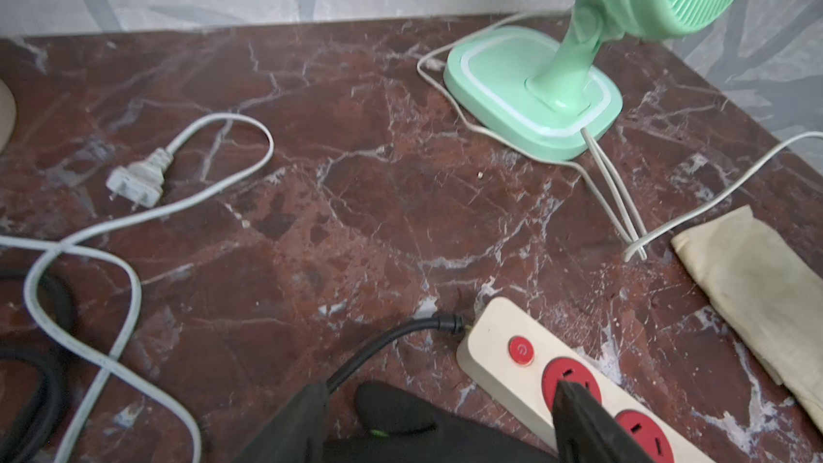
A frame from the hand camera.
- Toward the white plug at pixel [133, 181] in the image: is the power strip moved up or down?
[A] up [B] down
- A
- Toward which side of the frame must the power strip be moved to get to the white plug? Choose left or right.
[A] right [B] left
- B
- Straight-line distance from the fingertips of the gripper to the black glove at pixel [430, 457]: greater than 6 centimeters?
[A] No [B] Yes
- B
